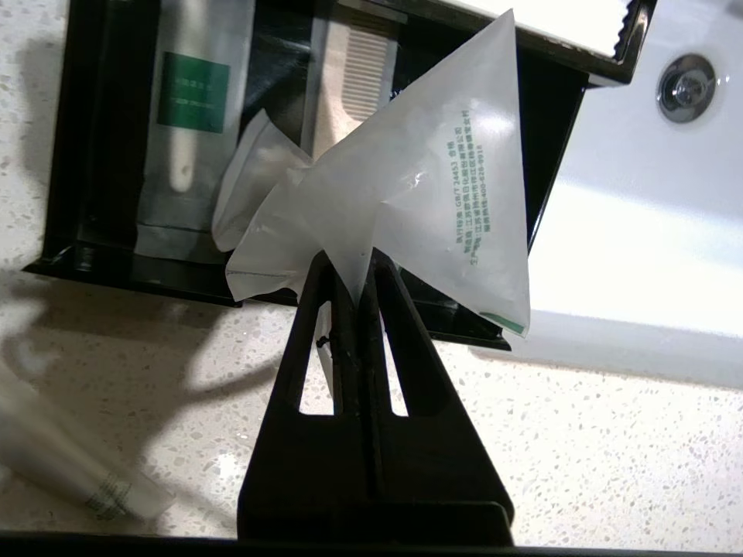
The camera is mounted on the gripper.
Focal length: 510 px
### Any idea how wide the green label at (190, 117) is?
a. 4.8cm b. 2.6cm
b

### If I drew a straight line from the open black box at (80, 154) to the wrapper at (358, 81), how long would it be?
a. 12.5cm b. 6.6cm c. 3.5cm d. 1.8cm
a

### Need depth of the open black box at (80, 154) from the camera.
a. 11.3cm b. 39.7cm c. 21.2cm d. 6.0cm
c

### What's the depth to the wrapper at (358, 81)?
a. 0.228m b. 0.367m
a

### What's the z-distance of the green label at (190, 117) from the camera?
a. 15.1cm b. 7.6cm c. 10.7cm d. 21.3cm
d

